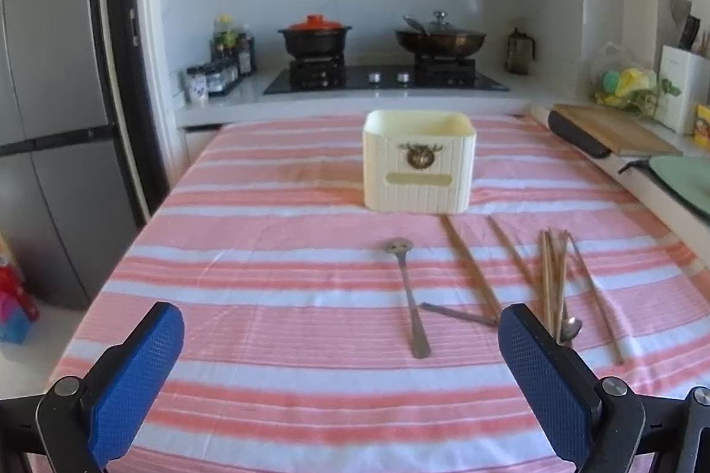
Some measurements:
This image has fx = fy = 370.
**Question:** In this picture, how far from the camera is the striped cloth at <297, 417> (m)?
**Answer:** 0.269 m

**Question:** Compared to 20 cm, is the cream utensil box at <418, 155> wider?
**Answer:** No

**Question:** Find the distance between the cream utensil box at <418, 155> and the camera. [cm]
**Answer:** 50.1 cm

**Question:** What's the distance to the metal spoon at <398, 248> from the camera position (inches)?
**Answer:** 18.7 in

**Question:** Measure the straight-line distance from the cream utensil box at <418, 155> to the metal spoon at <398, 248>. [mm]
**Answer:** 130 mm

